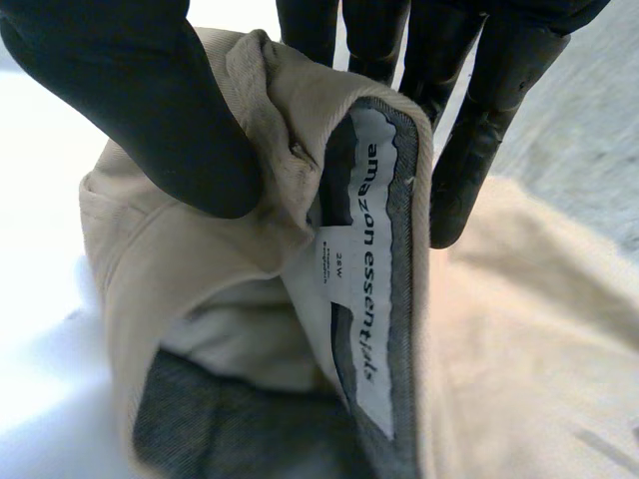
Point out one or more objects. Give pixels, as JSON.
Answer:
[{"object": "waistband", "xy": [301, 150]}]

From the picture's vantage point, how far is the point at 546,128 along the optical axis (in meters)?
0.626

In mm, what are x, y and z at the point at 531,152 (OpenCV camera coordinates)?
(355, -138, 642)

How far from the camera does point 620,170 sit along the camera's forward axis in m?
0.578

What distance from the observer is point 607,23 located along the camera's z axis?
566mm

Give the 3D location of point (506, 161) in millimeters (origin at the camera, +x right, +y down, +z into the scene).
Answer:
(324, -128, 666)

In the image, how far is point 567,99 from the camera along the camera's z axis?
0.604 meters

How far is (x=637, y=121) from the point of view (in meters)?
0.561

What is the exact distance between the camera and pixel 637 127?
562 mm

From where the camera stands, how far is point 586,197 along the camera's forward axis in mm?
607

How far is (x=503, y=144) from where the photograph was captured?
2.179 feet
